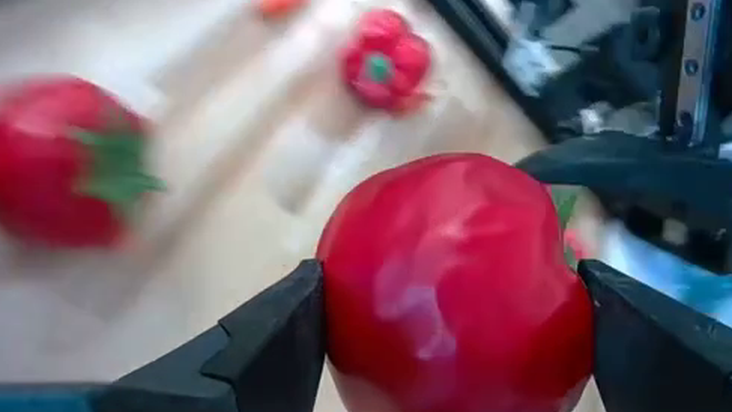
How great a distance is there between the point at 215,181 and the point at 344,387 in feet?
0.691

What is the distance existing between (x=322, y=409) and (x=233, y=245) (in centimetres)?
10.4

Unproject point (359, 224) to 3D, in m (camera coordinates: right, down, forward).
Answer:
(-0.001, 0.004, 0.097)

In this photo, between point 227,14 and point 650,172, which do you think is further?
point 227,14

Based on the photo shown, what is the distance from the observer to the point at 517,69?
55.7cm

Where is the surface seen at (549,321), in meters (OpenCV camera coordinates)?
(0.034, 0.021, 0.086)

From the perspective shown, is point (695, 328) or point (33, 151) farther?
point (33, 151)

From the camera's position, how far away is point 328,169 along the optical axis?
13.52 inches

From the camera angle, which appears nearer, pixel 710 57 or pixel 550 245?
pixel 550 245

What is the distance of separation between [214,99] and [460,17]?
324mm

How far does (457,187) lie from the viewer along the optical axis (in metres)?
0.095

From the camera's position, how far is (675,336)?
0.220ft

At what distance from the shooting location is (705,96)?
0.568 feet

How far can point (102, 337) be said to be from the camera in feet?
0.736

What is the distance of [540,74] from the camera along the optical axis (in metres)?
0.589

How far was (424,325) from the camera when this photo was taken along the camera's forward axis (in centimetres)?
8.5

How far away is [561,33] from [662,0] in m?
0.470

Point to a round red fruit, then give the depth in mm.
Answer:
(453, 305), 85 mm
